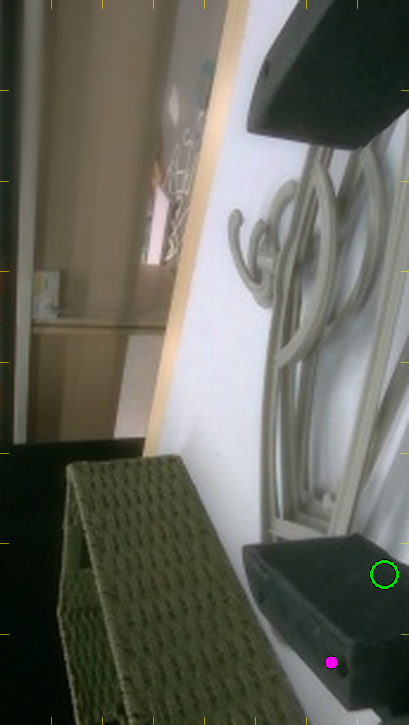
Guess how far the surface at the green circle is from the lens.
That's 8 cm.
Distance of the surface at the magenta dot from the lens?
It's 6 cm away.
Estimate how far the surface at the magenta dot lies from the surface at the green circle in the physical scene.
Around 2 cm.
